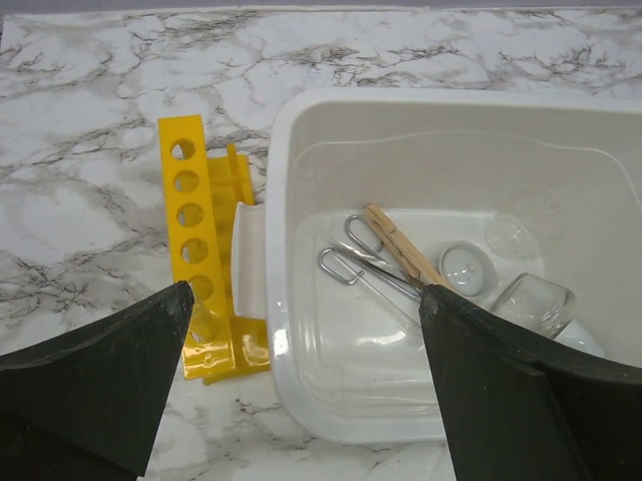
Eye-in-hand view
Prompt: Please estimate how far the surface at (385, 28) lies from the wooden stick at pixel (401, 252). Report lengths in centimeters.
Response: approximately 33.5 centimeters

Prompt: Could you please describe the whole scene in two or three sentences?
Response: A white plastic tub sits on a white marble-patterned surface with grey veins, holding a wooden item, some thin metal tools, and several clear glass-like pieces. To the left of the tub stands a yellow rack with a column of round holes and a clear tube in one of them. Two dark gripper fingers reach in from the bottom of the view.

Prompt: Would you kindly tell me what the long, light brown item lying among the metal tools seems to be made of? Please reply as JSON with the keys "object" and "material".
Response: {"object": "long light brown item", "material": "wood"}

